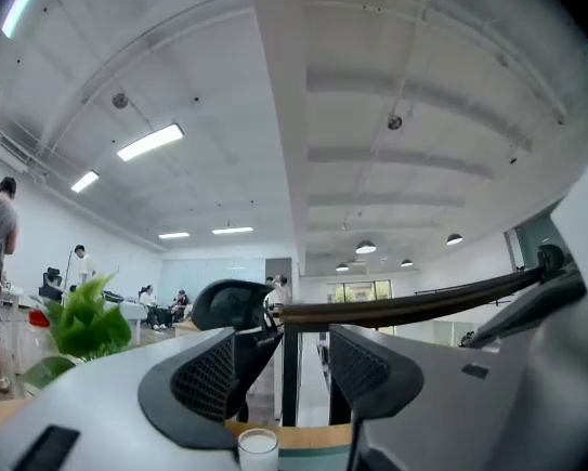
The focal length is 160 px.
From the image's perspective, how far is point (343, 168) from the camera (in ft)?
12.001

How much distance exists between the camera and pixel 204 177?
357.4 cm

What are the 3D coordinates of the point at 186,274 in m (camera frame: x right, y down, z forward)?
(-3.992, 1.410, 5.259)

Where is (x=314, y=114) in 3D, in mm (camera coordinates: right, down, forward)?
(369, -2062, 2465)

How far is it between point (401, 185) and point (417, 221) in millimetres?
2640

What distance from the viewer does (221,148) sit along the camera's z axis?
9.613 ft

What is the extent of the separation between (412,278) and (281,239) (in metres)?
6.964

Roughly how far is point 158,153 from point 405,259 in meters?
10.030

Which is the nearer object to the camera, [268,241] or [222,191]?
[222,191]

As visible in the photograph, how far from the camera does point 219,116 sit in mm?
2280

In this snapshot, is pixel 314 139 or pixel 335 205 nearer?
pixel 314 139

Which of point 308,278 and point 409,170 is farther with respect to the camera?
point 308,278

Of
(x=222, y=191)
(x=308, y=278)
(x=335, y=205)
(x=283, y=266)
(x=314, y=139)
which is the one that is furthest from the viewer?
(x=308, y=278)

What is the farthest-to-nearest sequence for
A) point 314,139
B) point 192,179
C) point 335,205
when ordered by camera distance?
point 335,205
point 192,179
point 314,139

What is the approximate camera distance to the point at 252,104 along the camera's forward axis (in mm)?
2193

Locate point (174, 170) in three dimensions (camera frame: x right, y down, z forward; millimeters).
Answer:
(-2765, -1593, 3201)

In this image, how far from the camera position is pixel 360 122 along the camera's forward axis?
8.545 feet

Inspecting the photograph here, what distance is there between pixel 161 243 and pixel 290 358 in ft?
23.400

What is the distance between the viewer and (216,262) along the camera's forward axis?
546.8 centimetres

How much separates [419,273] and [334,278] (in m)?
4.698

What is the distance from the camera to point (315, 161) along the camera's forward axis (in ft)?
11.107

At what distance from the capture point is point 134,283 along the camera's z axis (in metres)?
4.005

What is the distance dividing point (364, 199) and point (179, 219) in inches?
247.56
